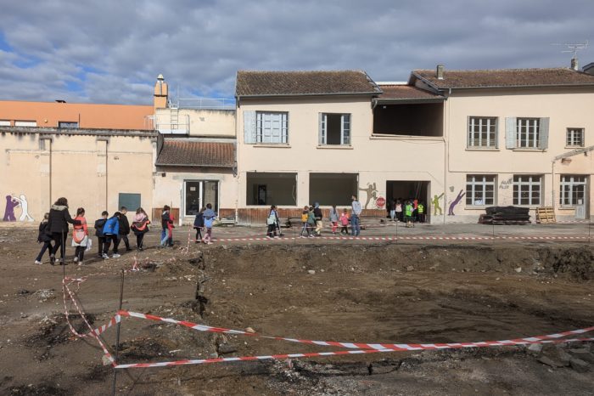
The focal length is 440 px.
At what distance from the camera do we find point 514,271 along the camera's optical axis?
13.2 metres

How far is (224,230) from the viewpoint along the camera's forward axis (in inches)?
762

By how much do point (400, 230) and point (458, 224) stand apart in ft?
13.9

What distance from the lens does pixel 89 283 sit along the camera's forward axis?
31.0ft

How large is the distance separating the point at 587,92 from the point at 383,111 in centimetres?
1039

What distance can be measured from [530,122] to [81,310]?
75.1 feet

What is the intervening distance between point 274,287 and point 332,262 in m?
3.31

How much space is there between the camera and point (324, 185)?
27.3m

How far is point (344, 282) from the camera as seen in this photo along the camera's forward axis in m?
11.3

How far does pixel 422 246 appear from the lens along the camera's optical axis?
47.7ft

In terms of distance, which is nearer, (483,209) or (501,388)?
(501,388)

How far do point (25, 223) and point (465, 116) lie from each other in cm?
2183

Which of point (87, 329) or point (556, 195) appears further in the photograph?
point (556, 195)

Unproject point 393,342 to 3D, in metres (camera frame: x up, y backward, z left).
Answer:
(-2.20, -6.77, -1.47)

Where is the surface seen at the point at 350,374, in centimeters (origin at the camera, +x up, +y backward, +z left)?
(-212, -534, -65)

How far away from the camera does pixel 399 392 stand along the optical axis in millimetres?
4840

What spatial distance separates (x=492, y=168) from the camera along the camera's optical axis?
22672mm

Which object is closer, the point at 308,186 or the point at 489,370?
the point at 489,370

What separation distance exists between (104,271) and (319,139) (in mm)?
13372

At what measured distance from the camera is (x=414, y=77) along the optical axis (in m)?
25.6

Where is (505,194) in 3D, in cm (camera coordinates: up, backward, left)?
(20, -2281, -1073)

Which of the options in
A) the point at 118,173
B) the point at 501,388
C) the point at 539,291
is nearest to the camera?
the point at 501,388

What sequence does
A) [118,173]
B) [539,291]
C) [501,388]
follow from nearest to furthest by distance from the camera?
[501,388]
[539,291]
[118,173]
